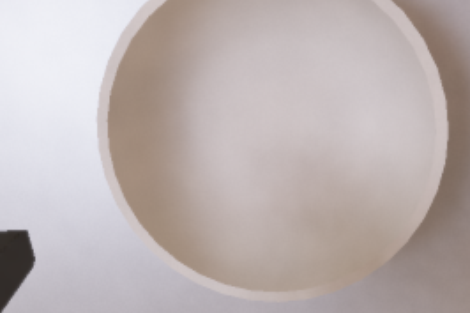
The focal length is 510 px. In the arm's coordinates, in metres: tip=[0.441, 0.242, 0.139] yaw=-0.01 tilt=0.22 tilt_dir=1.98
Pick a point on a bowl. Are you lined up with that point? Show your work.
Bowl: pixel (272, 126)
Where the gripper would land: (306, 158)
Gap right in the image ≈ -0.010 m
Gap up in the image ≈ 0.010 m
Image right, in the arm's axes = (cos(yaw), sin(yaw)) = (cos(-0.01), sin(-0.01)) = (1.000, -0.010)
Image up, in the arm's axes = (-sin(yaw), cos(yaw)) = (0.010, 1.000)
Move = gap right × image right + gap up × image up = -0.010 × (1.000, -0.010) + 0.010 × (0.010, 1.000) = (-0.010, 0.010) m
Goal = tip + move = (0.441, 0.242) + (-0.010, 0.010) = (0.431, 0.252) m
Length of the move = √((-0.010)² + 0.010²) = 0.014 m
Lined up (within 0.02 m)? 0.014 < 0.02, so yes
